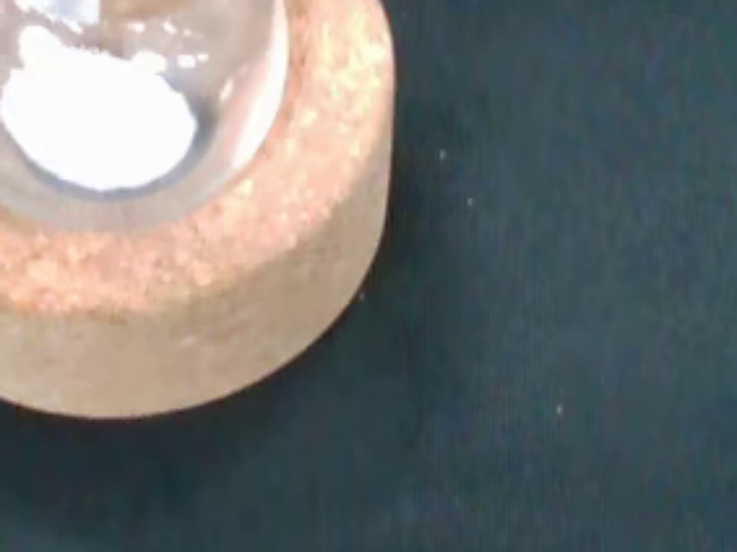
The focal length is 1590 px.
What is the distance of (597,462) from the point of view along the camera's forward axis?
264 mm

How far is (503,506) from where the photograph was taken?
0.851 ft

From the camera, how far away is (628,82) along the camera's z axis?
0.971 feet

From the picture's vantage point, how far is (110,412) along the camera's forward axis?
25.8 cm

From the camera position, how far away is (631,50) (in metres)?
0.30

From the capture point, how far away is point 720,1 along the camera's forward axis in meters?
0.30

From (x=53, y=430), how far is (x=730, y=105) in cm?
13.4

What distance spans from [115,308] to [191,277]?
0.01m

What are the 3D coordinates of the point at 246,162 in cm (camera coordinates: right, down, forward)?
(-1.9, -1.8, 24.6)

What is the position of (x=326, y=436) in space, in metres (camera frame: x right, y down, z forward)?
(-0.007, 0.027, 0.263)

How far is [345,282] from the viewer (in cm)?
26.3

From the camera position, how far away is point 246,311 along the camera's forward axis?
0.25 m

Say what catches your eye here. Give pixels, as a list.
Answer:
- cork ring (118, 305)
- flask (102, 16)

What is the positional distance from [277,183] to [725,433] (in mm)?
86
